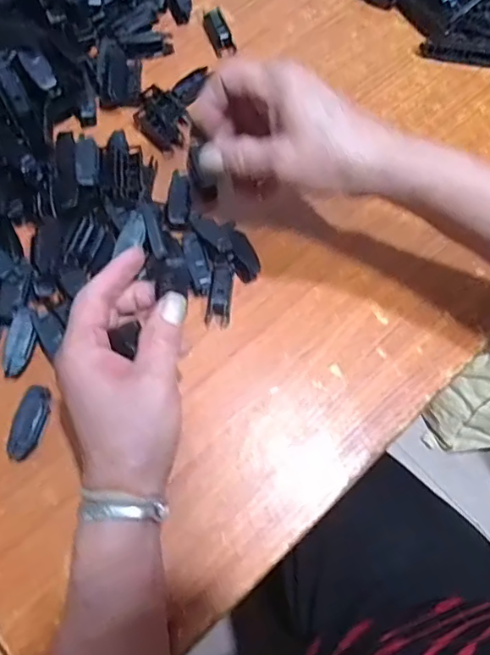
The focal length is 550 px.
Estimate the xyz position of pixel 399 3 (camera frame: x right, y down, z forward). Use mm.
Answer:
(148, -309, 523)

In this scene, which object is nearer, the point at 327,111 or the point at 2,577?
the point at 327,111

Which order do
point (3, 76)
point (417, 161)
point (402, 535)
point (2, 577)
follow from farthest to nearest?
point (402, 535) > point (3, 76) > point (2, 577) > point (417, 161)

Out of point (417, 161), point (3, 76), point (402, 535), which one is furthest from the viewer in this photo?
point (402, 535)

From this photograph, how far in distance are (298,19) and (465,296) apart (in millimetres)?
309

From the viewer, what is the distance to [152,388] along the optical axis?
0.998 ft

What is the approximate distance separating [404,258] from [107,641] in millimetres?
331

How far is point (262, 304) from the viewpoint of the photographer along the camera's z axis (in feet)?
1.37

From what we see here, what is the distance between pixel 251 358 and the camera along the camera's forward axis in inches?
15.96

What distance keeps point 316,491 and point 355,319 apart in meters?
0.13

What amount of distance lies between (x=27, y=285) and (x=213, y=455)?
18.5 centimetres

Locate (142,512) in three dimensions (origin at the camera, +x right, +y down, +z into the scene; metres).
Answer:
(-0.055, 0.100, 0.294)

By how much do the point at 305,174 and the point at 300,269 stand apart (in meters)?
0.12

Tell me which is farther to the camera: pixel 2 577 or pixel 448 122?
pixel 448 122

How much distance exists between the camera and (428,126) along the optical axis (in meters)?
0.48

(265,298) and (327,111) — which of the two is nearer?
(327,111)

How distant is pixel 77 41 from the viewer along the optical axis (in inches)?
18.21

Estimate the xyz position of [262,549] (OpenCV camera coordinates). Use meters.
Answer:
(0.012, 0.145, 0.356)

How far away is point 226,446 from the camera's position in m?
0.38

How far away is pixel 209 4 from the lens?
51.7cm

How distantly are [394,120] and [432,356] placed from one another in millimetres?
216

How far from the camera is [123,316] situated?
35.8 cm

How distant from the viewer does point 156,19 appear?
512mm
